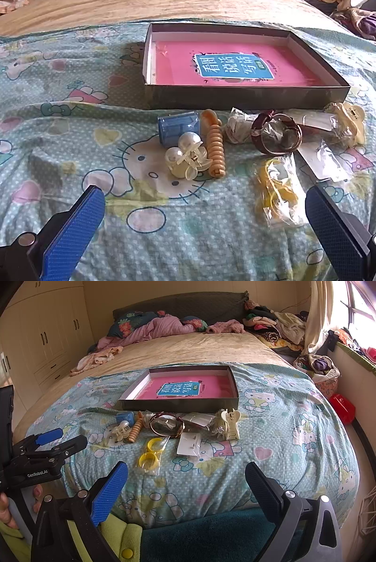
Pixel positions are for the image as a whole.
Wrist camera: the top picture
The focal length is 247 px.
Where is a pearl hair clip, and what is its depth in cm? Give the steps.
Position in the image: (186, 155)
Edge pixels: (178, 145), (199, 173)
Apparent size = √((199 - 178)² + (173 - 145)²) = 35 px
Real size ≈ 3.5 cm
Depth = focal length × real size / apparent size = 247 × 3.5 / 35 = 24.7 cm
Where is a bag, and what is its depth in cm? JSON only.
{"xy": [278, 193], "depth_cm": 22.9}
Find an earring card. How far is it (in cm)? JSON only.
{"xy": [325, 162], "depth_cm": 26.2}
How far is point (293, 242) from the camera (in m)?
0.203
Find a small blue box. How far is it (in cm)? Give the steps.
Position in the image: (178, 127)
Edge pixels: (158, 133), (199, 125)
Apparent size = √((199 - 158)² + (133 - 125)²) = 42 px
Real size ≈ 4.3 cm
Depth = focal length × real size / apparent size = 247 × 4.3 / 42 = 25.3 cm
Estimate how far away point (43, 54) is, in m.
0.375
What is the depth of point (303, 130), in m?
0.302
